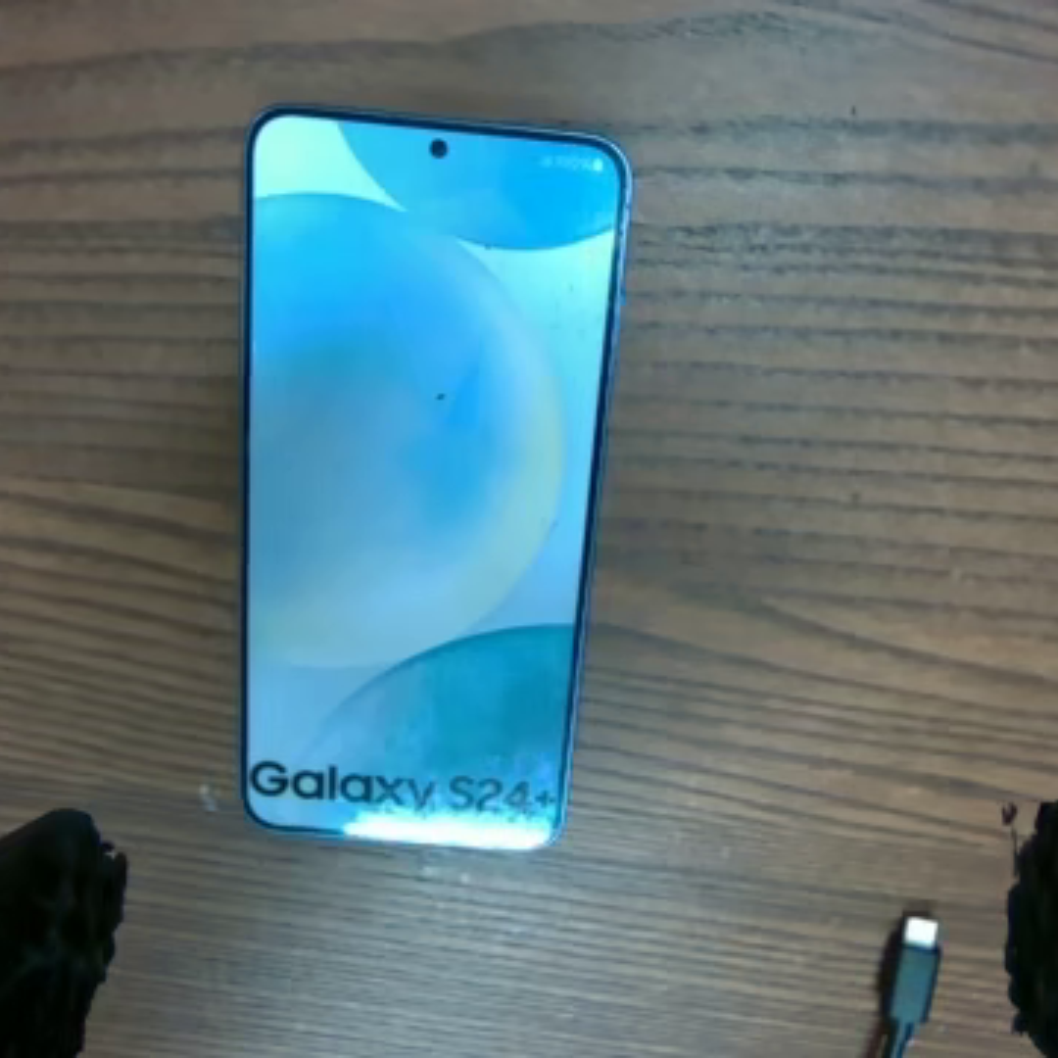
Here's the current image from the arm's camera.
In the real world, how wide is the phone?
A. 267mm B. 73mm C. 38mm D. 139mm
B
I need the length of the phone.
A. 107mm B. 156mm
B
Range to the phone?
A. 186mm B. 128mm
A
